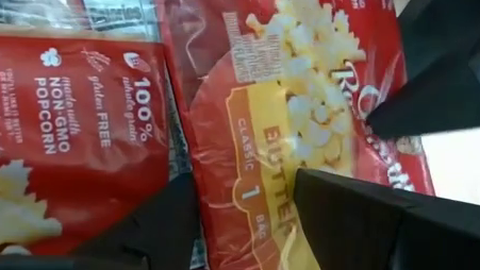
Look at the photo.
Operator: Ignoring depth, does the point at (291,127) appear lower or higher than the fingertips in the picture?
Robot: higher
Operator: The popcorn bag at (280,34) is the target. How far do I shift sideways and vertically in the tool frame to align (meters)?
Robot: right by 0.012 and up by 0.046
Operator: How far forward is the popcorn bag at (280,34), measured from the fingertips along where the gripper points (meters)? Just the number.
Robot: 0.016
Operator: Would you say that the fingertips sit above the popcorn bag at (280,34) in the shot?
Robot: no
